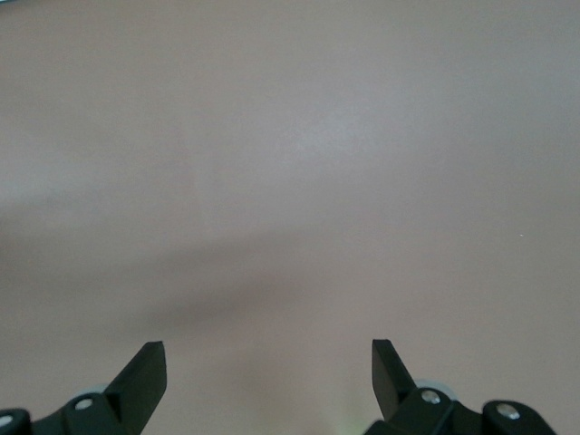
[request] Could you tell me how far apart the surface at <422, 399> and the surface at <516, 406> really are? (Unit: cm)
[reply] 2.4 centimeters
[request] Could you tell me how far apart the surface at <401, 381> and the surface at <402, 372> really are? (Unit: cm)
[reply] 0.6 centimeters
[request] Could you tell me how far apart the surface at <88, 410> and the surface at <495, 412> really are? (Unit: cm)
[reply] 11.1 centimeters
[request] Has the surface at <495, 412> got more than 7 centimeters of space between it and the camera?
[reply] yes
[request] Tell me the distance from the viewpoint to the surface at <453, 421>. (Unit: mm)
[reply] 96 millimeters
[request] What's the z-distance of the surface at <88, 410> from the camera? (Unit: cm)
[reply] 9.5 centimeters
